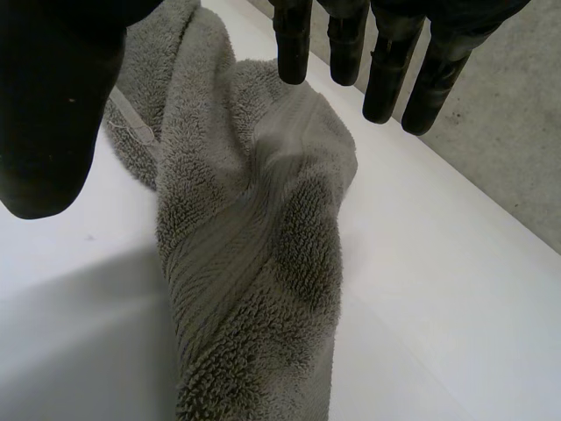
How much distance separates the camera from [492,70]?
60.3 centimetres

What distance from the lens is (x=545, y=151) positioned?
58.7 cm

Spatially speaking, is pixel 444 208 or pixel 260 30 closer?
pixel 444 208

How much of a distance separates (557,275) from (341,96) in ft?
1.526

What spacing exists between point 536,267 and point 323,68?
1.735 feet

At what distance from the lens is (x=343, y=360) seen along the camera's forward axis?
11.44 inches

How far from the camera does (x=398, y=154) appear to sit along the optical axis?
0.584 meters

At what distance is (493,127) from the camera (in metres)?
0.623

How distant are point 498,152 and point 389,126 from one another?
0.199 m

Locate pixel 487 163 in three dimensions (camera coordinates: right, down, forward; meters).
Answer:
(0.393, -0.082, 0.640)

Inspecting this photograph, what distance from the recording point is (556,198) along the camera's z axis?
1.948 feet

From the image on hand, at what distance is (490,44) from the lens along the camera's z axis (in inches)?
23.44

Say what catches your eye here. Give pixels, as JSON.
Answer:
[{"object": "towel", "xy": [255, 264]}]

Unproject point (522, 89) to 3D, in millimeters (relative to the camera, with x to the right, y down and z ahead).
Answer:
(420, -201, 585)

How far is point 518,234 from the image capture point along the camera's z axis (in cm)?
58.7

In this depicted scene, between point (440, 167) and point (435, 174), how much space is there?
0.046 m
